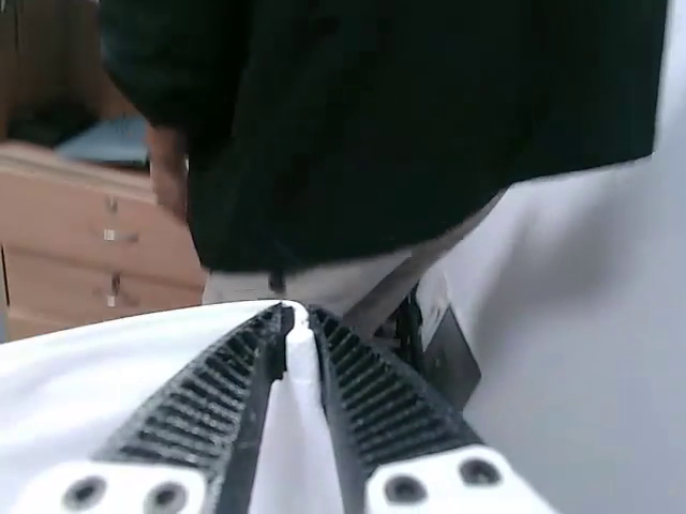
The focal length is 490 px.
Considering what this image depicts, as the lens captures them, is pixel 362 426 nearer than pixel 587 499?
Yes

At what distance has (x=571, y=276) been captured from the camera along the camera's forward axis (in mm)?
616

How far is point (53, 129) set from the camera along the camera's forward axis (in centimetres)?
92.7

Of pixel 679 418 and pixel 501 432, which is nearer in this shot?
pixel 679 418

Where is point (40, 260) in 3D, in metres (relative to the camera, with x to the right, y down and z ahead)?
(-0.581, 0.020, 0.959)

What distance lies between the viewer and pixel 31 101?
90.9 centimetres

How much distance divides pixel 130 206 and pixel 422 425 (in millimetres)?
889

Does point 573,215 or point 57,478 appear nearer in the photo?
point 57,478

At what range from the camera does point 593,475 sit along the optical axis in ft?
1.765

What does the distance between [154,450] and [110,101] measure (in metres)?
1.140

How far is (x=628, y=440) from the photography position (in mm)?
500

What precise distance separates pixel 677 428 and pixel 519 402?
24.8 centimetres

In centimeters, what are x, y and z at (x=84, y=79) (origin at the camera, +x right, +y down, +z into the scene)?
(-52.4, -35.5, 101.6)

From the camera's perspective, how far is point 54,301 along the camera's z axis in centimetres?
101.1

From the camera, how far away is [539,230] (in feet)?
2.280

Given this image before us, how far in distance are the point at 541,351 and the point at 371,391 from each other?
0.624 metres

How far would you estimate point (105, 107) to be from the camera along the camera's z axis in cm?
106.5

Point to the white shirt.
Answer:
(98, 375)
